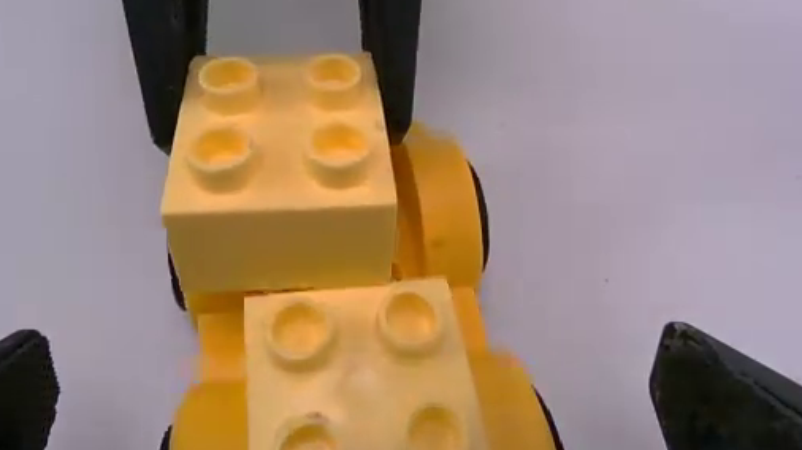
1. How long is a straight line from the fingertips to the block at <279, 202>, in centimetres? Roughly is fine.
around 3 cm
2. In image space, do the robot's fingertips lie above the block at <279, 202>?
no
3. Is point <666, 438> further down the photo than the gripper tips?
yes
